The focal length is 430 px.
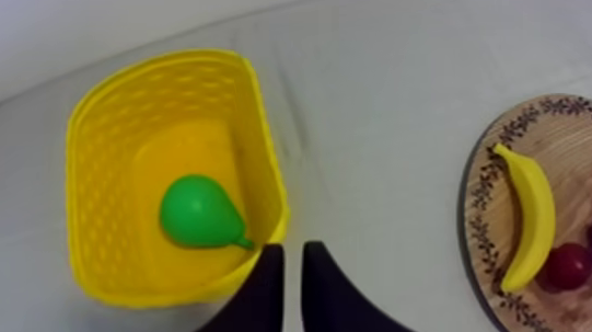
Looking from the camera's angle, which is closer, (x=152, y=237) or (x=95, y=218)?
(x=95, y=218)

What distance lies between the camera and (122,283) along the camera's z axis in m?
0.36

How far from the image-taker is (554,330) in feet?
1.16

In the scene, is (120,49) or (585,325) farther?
(120,49)

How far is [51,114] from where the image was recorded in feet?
1.74

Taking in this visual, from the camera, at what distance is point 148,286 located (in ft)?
1.32

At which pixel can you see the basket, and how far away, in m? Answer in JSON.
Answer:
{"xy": [83, 190], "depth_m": 0.368}

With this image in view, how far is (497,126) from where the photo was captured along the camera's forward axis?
0.44 metres

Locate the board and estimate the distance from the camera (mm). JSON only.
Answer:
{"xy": [576, 315], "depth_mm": 359}

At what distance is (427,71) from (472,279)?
0.26m

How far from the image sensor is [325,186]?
454 millimetres

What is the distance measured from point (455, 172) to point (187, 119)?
0.30 metres

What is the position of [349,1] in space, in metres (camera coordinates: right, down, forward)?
(0.075, -0.229, 0.557)

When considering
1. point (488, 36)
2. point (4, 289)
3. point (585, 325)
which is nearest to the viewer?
point (585, 325)

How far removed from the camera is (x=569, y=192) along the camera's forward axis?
414 mm

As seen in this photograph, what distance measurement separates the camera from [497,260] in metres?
0.39

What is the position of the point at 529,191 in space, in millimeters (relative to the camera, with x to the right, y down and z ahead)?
(244, 25, 395)

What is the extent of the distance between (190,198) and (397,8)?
38.1 cm

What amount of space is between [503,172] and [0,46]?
0.67 m

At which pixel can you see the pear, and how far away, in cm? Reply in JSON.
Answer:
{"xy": [199, 212], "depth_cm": 37.9}
